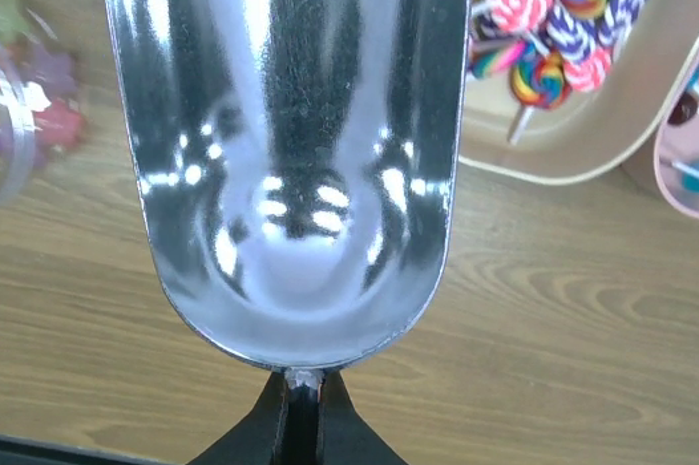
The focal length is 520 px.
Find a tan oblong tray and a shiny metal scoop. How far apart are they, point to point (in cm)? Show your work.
Tan oblong tray: at (574, 142), depth ≈ 22.4 cm
Shiny metal scoop: at (294, 116), depth ≈ 9.2 cm
Offset across the image ≈ 11.8 cm
Depth offset = 22.4 − 9.2 = 13.2 cm
Distance = √(offset across the image² + depth offset²) = √(11.8² + 13.2²) = 17.7 cm
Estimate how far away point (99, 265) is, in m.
0.272
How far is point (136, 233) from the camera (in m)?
0.262
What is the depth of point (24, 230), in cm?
26.0
